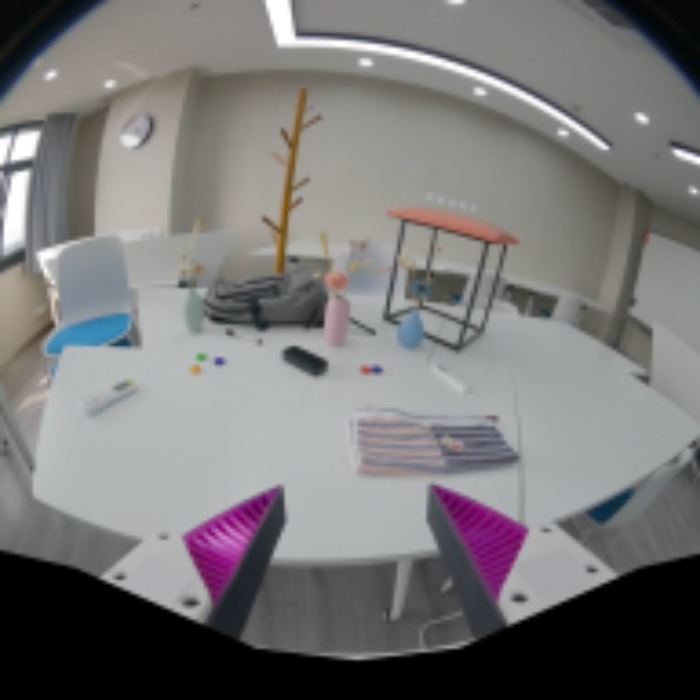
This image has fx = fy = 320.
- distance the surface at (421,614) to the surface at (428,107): 3.9m
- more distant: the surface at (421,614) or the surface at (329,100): the surface at (329,100)
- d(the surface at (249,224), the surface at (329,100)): 1.5m
